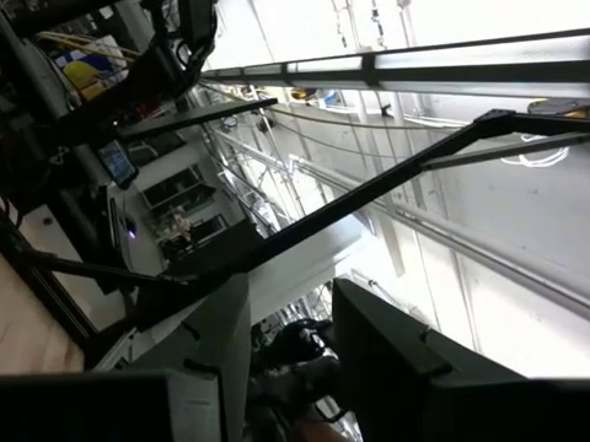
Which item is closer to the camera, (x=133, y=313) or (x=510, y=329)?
(x=133, y=313)

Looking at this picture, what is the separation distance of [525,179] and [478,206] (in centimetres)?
38.0

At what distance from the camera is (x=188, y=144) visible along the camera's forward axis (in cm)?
329.7

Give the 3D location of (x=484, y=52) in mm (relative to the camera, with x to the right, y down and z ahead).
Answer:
(592, -531, 1301)

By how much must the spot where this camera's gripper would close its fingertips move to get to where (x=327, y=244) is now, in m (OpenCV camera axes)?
(0.240, 0.164, 2.984)

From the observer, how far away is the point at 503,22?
1627mm

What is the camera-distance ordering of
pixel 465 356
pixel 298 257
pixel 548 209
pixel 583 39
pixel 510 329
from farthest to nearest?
pixel 298 257 → pixel 510 329 → pixel 548 209 → pixel 583 39 → pixel 465 356

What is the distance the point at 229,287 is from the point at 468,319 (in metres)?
3.102

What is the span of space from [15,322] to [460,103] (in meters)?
2.048

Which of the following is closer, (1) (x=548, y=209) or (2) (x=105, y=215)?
(2) (x=105, y=215)

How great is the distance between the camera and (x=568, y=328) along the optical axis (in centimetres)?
216.0

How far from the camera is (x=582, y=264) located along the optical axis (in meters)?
1.989

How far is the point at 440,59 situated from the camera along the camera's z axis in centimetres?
143.0

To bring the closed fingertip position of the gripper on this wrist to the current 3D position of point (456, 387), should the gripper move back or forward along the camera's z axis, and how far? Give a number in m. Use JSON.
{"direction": "back", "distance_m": 0.055}

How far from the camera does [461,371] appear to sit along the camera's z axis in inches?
2.44

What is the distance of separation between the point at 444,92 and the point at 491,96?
180 millimetres

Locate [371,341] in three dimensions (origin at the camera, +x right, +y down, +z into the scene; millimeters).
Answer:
(15, 24, 79)

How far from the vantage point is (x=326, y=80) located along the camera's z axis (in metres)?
2.048

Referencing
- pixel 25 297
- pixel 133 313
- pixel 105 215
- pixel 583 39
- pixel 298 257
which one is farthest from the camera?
pixel 298 257

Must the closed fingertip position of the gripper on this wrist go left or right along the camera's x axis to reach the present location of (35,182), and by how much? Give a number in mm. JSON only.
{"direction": "left", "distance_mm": 393}

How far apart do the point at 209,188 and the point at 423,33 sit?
2.045 meters

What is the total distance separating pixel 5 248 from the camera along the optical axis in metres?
0.520

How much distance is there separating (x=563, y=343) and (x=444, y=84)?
163.5 cm

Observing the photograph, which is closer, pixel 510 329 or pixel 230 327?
pixel 230 327

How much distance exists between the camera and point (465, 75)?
1.361m

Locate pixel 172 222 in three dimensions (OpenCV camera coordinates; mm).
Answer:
(-1016, 15, 3223)

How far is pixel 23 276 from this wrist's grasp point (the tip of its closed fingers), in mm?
589
